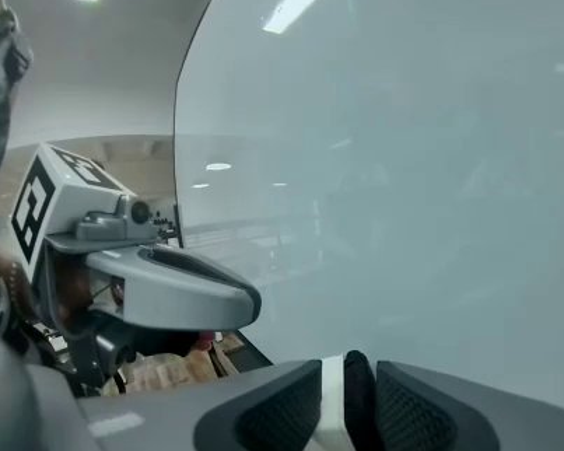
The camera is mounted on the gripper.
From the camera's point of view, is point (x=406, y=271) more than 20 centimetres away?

No.

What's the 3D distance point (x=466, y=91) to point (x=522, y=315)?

10.8 centimetres.

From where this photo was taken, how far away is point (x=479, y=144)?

6.5 centimetres.

